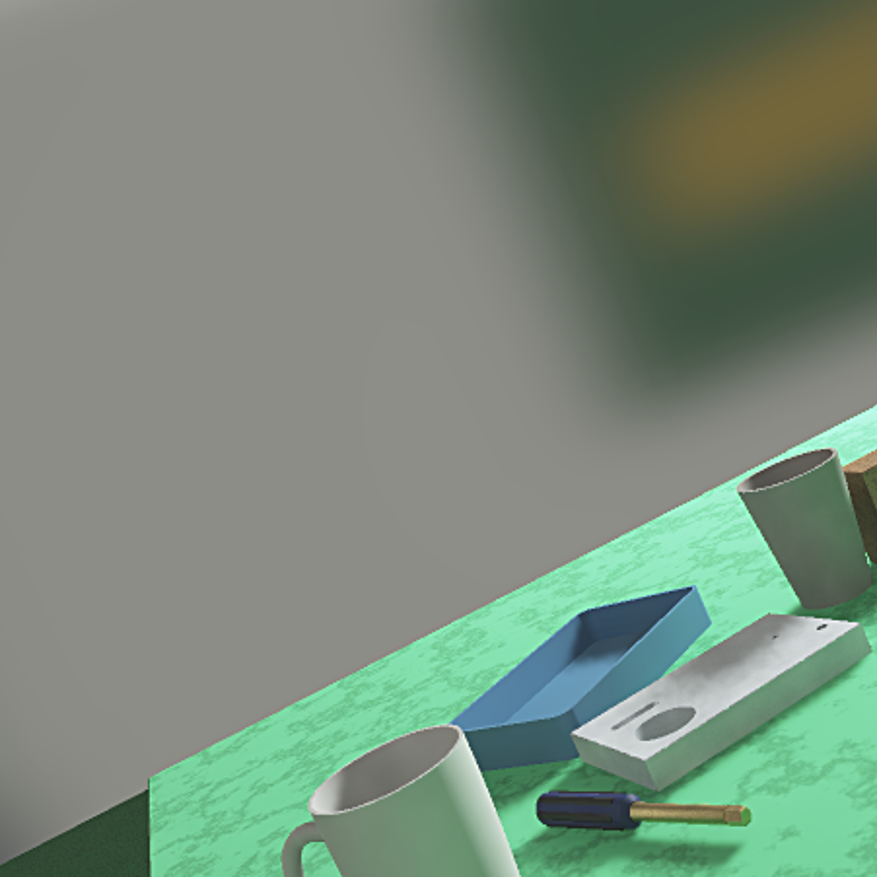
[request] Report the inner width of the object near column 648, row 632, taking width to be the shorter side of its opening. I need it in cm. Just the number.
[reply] 11
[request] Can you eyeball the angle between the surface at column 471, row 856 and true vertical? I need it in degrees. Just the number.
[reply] 3
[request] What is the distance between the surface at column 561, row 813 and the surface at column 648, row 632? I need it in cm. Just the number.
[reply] 21
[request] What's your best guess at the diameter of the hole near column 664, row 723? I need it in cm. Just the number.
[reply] 4
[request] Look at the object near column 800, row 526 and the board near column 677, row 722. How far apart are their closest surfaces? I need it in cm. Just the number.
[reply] 4
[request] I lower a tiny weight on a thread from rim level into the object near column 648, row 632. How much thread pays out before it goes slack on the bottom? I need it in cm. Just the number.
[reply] 3
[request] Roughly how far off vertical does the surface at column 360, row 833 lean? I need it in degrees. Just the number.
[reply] 1
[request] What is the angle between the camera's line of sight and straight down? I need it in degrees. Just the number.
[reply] 86
